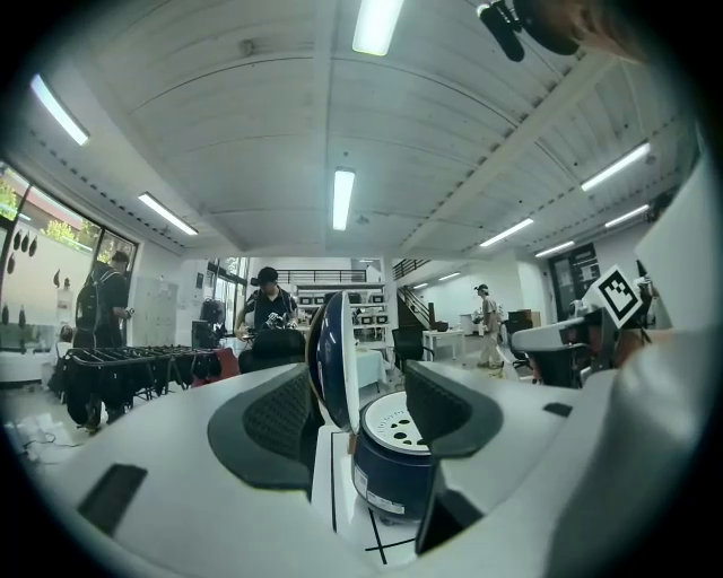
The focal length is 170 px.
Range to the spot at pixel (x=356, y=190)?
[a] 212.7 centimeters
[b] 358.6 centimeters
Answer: [a]
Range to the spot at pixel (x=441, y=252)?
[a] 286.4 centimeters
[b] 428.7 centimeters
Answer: [b]
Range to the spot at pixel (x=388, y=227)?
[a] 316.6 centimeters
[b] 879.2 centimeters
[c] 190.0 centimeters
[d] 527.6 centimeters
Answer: [a]
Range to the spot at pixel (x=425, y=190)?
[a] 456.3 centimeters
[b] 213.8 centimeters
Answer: [b]
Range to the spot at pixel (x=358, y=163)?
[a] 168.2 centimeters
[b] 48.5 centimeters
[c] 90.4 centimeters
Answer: [a]
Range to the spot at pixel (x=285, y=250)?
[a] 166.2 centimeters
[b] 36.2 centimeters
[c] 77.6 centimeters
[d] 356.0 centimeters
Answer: [d]
